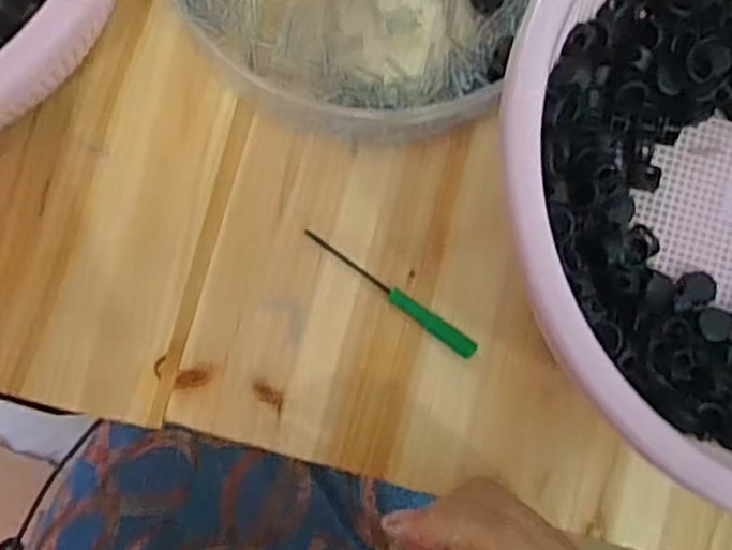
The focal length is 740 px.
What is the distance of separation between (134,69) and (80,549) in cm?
35.6

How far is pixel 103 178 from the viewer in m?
0.360

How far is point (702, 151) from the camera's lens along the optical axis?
366mm

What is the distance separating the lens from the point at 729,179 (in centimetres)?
36.7

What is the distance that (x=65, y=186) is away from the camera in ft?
1.178

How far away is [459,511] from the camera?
0.273 m

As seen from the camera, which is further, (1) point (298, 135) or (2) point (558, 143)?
(1) point (298, 135)

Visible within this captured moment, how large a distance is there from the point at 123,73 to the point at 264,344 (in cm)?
14.9

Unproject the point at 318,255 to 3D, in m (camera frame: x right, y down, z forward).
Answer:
(-0.023, -0.009, 0.357)

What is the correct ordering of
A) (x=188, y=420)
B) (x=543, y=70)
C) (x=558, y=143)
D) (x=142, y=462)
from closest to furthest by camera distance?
(x=543, y=70), (x=558, y=143), (x=188, y=420), (x=142, y=462)

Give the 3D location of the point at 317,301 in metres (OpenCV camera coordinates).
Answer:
(-0.023, 0.013, 0.355)

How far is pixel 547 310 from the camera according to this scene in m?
0.258

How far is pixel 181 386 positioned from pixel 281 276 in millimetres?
70

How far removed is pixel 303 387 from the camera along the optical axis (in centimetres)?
35.1

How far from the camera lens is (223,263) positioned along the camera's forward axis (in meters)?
0.357

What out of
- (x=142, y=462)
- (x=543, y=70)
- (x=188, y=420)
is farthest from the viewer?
(x=142, y=462)

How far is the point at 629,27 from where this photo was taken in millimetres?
341

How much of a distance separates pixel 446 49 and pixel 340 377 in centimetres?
16.9

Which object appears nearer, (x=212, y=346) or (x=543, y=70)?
(x=543, y=70)

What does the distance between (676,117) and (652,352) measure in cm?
11.9

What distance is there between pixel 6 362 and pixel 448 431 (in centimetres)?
20.9

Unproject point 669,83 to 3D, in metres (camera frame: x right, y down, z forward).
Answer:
(0.143, -0.090, 0.344)
